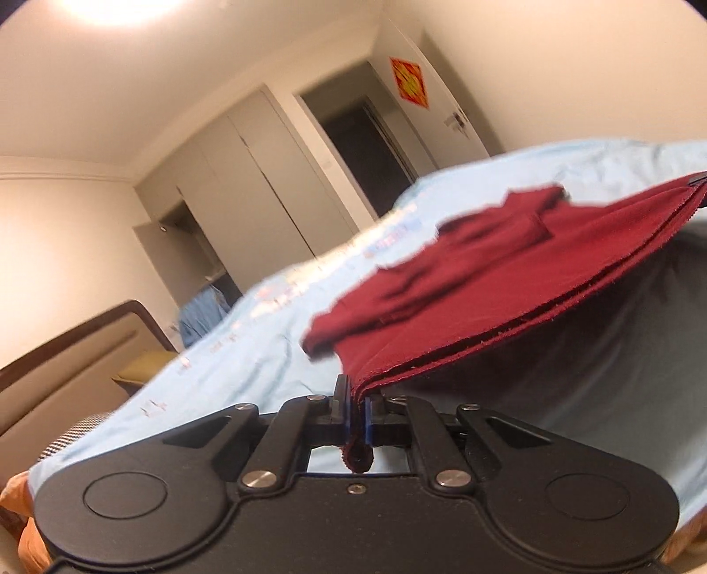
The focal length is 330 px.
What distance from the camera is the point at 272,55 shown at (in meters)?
2.50

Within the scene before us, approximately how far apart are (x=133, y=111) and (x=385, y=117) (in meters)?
3.05

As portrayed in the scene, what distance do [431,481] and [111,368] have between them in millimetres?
2029

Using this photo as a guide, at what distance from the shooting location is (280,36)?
224.3cm

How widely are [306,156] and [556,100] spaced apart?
2.17 metres

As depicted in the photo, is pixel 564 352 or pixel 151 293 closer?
pixel 564 352

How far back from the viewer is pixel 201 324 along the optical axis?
2.60 meters

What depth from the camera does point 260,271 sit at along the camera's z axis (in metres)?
3.06

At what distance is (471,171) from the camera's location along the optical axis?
3.680ft

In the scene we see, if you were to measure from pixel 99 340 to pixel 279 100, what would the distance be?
2.58 meters

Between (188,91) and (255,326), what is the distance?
2732 millimetres

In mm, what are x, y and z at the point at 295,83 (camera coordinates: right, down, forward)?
(-612, -2128, 2614)

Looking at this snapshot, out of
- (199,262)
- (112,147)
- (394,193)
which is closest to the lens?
(112,147)

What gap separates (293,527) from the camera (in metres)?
0.05

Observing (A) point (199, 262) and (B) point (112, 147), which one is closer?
(B) point (112, 147)

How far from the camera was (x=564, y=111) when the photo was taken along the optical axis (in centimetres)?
144.2

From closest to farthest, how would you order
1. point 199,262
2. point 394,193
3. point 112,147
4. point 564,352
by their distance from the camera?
point 564,352 < point 112,147 < point 199,262 < point 394,193

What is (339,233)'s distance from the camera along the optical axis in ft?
9.87

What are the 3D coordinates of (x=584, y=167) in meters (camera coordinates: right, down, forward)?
(0.433, -0.266, 0.486)

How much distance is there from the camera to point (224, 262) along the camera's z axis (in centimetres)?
303.4

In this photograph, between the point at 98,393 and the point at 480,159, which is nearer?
the point at 98,393

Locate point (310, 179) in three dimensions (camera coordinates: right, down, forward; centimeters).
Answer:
(-44.8, -116.0, 287.3)

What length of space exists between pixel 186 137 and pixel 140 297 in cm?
167.5
